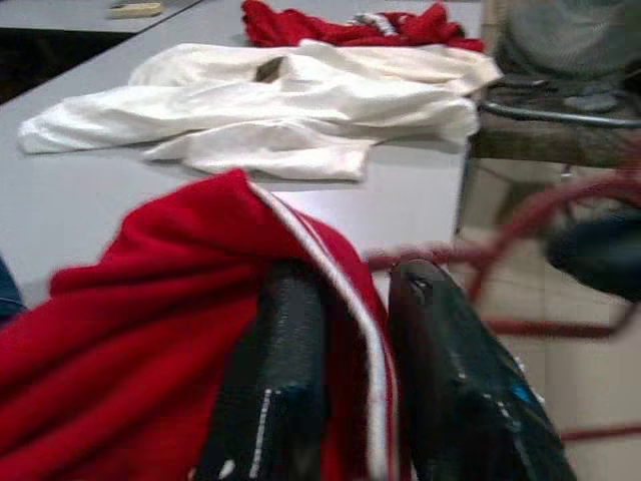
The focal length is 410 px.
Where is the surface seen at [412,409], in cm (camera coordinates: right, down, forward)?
(1.4, 2.7, 6.5)

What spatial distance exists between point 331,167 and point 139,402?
0.354 m

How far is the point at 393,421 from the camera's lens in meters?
0.065

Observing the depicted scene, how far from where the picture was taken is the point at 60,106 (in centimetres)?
51.8

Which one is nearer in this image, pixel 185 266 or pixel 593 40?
pixel 185 266

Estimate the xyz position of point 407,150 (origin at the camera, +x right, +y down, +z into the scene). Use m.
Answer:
(0.097, -0.106, 0.477)

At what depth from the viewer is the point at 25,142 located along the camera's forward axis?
49.9cm

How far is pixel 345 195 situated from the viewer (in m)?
0.421

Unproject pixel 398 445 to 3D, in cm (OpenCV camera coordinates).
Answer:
(1.2, 3.2, 6.4)

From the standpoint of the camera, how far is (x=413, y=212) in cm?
40.3

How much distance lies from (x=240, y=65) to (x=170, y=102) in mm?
165

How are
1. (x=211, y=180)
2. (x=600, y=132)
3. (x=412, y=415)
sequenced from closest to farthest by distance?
(x=412, y=415) < (x=211, y=180) < (x=600, y=132)

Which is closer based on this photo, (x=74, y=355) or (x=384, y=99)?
(x=74, y=355)

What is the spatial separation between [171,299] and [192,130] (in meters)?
0.413

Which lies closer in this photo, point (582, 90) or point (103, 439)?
point (103, 439)

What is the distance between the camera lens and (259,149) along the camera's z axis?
45.2 cm

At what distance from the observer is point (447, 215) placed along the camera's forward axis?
1.308 feet

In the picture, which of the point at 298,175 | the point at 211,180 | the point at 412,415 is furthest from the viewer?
the point at 298,175

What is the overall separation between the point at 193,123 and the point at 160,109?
0.055 metres

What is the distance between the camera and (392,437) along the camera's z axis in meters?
0.064

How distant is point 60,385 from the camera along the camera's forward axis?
0.106 meters

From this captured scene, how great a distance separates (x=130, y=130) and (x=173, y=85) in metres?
0.139

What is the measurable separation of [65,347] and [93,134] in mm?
467
